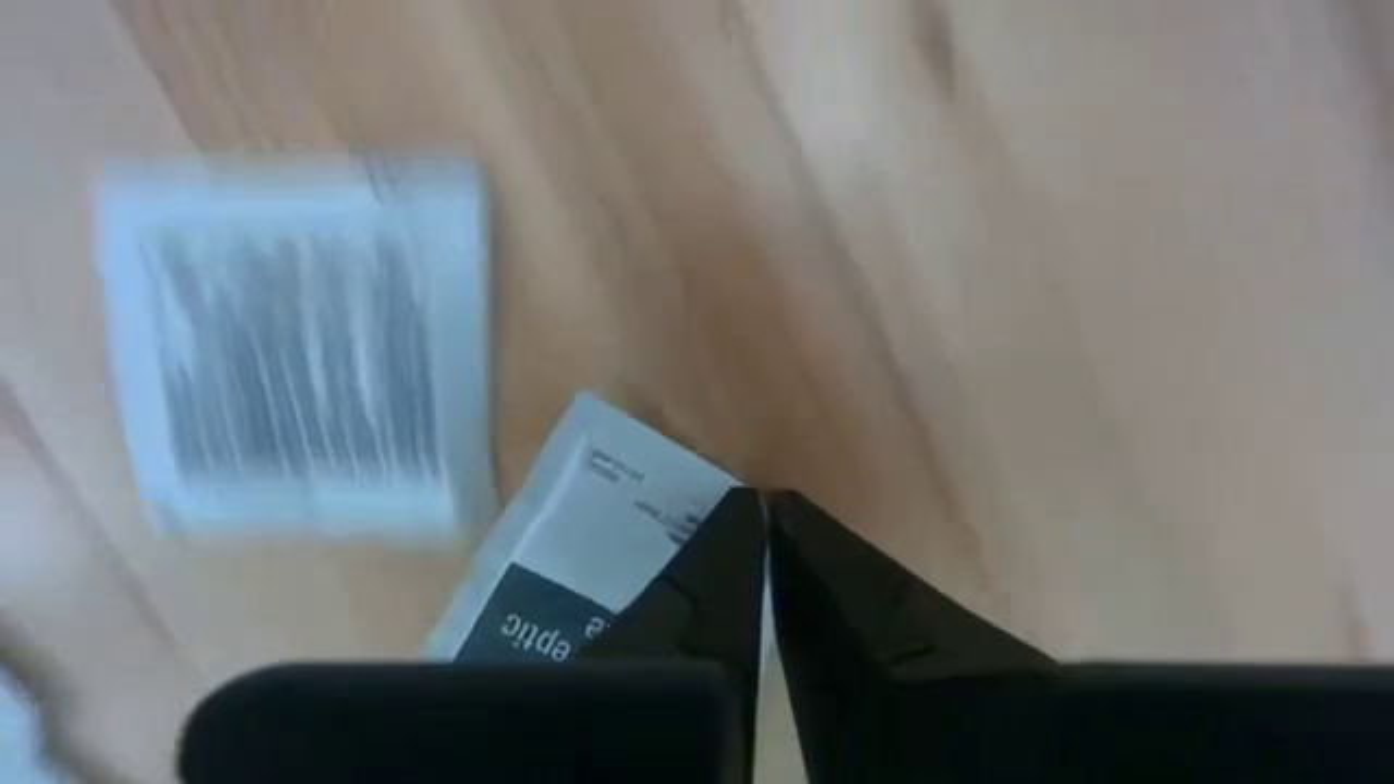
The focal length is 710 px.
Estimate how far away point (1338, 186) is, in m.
0.11
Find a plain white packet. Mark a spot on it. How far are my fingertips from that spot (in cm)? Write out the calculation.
Where the fingertips would meet: at (774, 511), depth ≈ 10.9 cm
Plain white packet: at (297, 271), depth ≈ 10.8 cm
Forward = object depth - fingertip depth = 10.8 - 10.9 = -0.1 cm
Right of the fingertips ≈ -7.4 cm
Down from the fingertips ≈ -3.7 cm
Straight-line distance = sqrt(forward^2 + right^2 + down^2) = sqrt((-0.1)^2 + (-7.4)^2 + (-3.7)^2) = 8.3 cm
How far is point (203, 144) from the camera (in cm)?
10.6
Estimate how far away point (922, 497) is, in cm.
11.5
